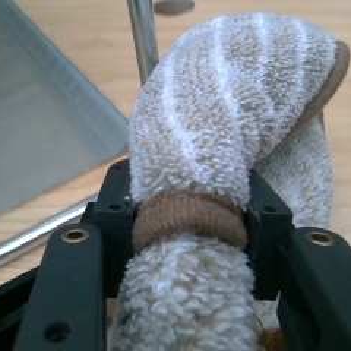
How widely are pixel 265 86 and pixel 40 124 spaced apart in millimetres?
185

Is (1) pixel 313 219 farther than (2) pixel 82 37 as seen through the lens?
No

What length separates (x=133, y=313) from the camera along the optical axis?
0.064 m

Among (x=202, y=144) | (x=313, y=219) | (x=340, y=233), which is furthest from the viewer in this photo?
(x=340, y=233)

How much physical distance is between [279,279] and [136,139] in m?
0.053

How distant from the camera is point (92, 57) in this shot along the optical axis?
291 mm

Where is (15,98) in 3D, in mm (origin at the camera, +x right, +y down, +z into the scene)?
(-133, -64, 255)

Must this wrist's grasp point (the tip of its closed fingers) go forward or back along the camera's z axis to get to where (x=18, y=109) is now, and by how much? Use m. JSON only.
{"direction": "forward", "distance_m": 0.131}

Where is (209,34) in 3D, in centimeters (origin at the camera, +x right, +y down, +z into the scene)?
(1.2, -4.9, 11.1)

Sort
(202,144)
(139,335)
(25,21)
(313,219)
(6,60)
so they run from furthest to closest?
(25,21) → (6,60) → (313,219) → (202,144) → (139,335)

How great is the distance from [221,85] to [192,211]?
0.041 m

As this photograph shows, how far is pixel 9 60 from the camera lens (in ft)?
0.979

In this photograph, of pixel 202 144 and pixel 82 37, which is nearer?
pixel 202 144

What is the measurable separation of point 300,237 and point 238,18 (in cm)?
8.2

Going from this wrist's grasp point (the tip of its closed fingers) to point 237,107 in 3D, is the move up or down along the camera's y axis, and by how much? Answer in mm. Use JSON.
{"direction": "up", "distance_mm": 25}

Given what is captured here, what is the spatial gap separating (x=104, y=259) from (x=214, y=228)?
2.5cm

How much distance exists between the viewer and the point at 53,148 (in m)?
0.211

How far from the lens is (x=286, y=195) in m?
0.123

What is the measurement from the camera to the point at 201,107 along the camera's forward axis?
0.294 feet

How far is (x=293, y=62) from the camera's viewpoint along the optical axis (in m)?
0.100

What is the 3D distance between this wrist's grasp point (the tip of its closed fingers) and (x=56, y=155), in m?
0.125

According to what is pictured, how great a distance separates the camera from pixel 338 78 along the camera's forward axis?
0.105 m

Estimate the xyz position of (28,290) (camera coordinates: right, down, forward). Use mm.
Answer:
(-32, 25, 67)

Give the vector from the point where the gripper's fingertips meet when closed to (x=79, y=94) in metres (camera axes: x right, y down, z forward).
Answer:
(-0.078, -0.072, 0.138)

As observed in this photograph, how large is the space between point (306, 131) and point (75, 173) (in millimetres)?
132

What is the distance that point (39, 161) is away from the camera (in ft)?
0.668

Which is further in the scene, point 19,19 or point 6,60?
point 19,19
